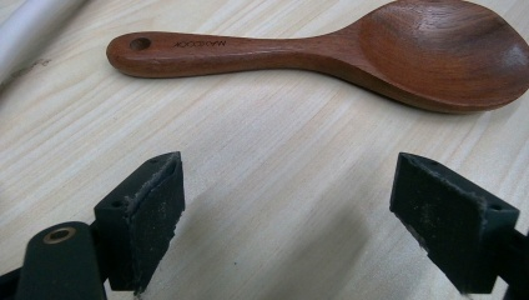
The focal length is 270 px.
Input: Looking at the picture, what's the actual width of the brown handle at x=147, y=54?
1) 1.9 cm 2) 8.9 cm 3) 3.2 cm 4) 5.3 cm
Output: 1)
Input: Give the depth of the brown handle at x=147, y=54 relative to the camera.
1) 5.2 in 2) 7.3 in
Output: 1)
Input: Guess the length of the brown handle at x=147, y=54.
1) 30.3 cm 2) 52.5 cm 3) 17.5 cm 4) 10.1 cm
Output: 4)
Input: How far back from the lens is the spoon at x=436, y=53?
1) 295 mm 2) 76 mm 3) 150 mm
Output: 3)
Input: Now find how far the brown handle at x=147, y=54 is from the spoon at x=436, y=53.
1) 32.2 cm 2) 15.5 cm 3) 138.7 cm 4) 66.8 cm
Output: 2)
